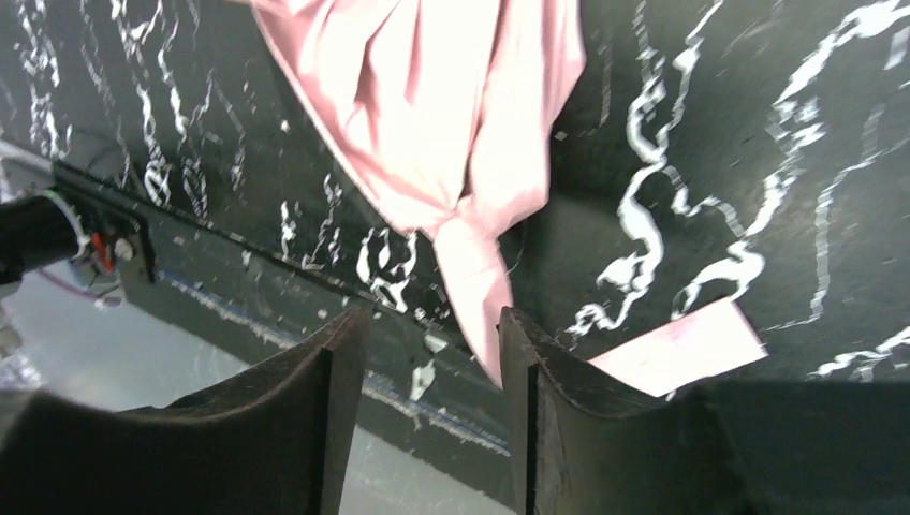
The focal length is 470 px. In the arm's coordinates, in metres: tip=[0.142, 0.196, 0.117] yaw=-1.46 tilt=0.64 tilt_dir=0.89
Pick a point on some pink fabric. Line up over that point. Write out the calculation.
Pink fabric: pixel (430, 79)
Going straight down, the gripper lands at: (535, 216)
Offset right in the picture ~ -0.031 m
Offset up in the picture ~ 0.067 m
Picture right, in the arm's axes = (cos(yaw), sin(yaw)) = (cos(-1.46), sin(-1.46)) = (0.111, -0.994)
Picture up, in the arm's axes = (-sin(yaw), cos(yaw)) = (0.994, 0.111)
Move = offset right * picture right + offset up * picture up = -0.031 * (0.111, -0.994) + 0.067 * (0.994, 0.111) = (0.063, 0.038) m
Target = tip + move = (0.142, 0.196) + (0.063, 0.038) = (0.205, 0.234) m
Distance to move = sqrt(0.063**2 + 0.038**2) = 0.074 m
Already lined up (within 0.02 m)? 0.074 >= 0.02, so no
